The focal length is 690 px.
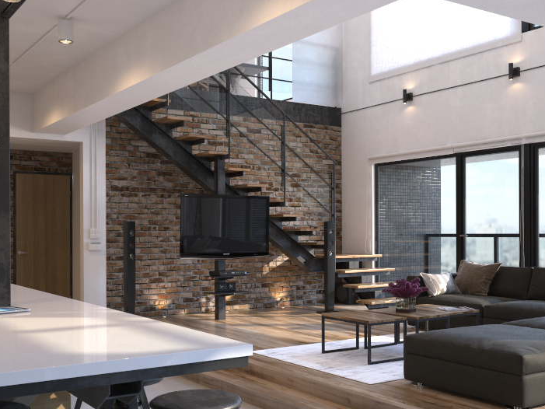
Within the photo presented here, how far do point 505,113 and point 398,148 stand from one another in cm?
181

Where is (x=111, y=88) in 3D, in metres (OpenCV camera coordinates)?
(-1.35, -0.97, 5.88)

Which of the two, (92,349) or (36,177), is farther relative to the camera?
(36,177)

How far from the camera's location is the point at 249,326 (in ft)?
25.3

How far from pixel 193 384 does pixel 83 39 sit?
3.00m

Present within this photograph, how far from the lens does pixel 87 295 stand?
8319 millimetres

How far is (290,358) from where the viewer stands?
570 cm

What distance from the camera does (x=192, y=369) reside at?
2072mm

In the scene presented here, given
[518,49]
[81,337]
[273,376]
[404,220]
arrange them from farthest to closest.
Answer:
[404,220]
[518,49]
[273,376]
[81,337]

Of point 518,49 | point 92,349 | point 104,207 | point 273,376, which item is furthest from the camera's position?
point 104,207

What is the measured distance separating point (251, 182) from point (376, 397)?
5.57 m

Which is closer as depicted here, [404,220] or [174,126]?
[174,126]

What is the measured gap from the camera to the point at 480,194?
8332mm

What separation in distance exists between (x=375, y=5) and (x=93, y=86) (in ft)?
11.3

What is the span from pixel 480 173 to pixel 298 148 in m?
2.29

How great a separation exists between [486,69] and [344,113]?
8.84ft

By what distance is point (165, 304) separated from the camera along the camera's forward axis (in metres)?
8.85

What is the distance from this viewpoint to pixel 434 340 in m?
4.50

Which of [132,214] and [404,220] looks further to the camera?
[404,220]

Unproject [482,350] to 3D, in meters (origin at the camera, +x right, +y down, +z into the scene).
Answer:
(1.29, 0.90, 4.16)

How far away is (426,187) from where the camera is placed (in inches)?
358

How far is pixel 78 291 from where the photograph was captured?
384 inches

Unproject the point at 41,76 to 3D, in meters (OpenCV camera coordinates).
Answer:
(-2.35, -1.30, 7.18)
